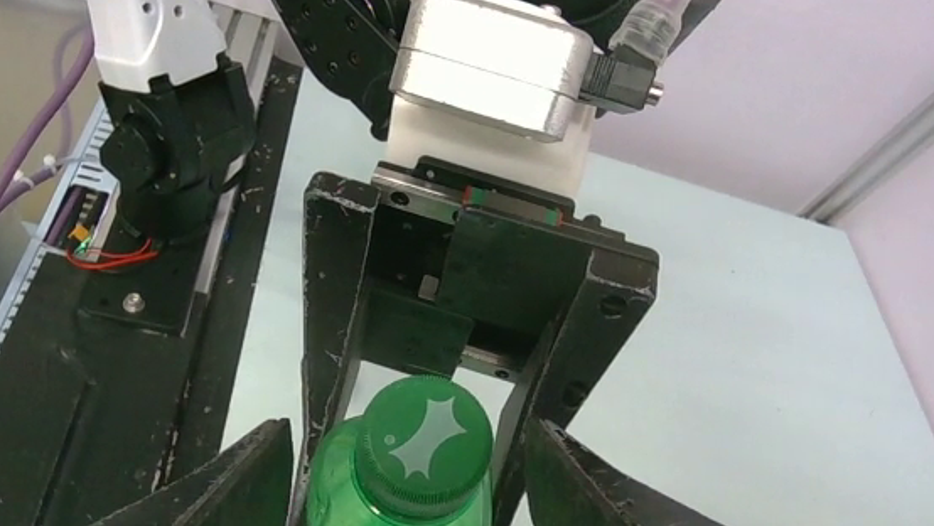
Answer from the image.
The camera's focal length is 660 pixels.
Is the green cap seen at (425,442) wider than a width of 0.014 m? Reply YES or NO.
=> YES
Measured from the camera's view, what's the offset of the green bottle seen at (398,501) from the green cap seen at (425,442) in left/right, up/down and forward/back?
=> left: 0.006 m, down: 0.013 m and back: 0.000 m
